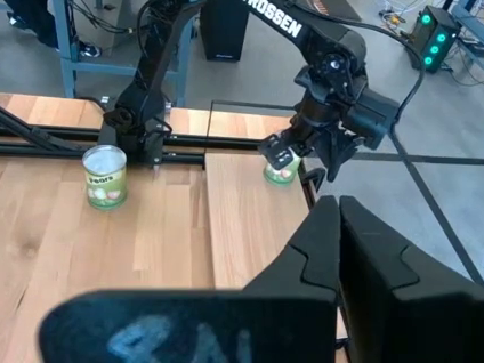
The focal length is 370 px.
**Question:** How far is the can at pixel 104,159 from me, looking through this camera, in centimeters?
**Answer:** 63.4 cm

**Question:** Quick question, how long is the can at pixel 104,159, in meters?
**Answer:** 0.118 m

